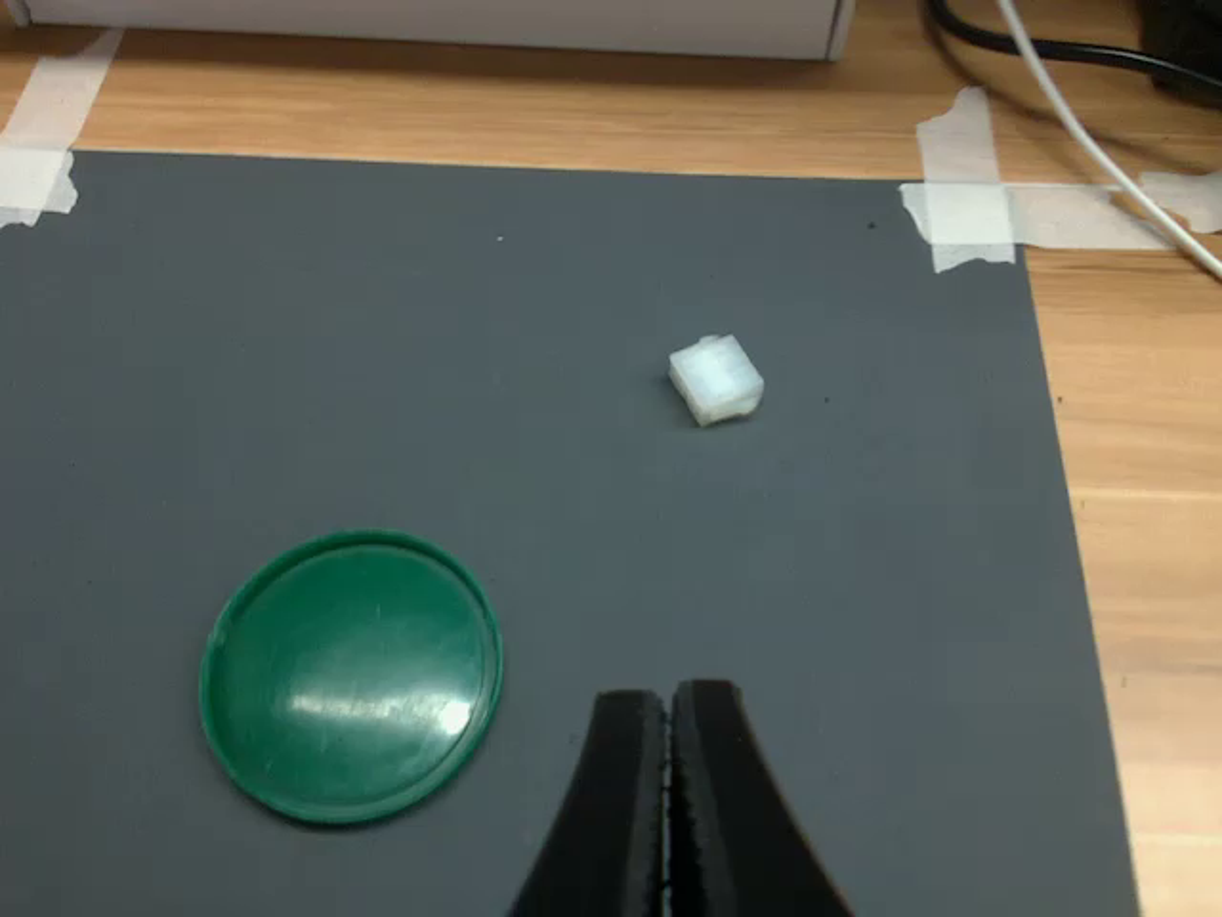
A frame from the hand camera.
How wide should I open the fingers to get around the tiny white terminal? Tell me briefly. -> About 0.026 m.
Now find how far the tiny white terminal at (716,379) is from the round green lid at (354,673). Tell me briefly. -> It's about 0.148 m.
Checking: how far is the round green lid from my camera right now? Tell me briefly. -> The depth is 0.339 m.
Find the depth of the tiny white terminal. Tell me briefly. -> Approximately 0.383 m.
